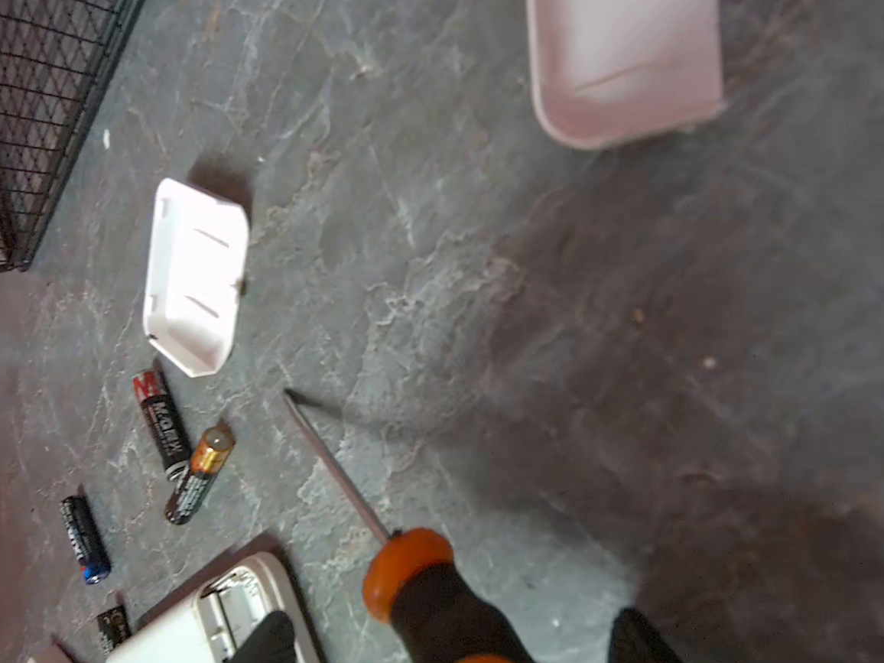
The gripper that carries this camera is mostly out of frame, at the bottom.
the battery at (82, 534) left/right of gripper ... left
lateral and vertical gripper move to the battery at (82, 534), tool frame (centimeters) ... left by 17.2 / down by 10.0
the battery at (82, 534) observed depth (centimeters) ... 24.9
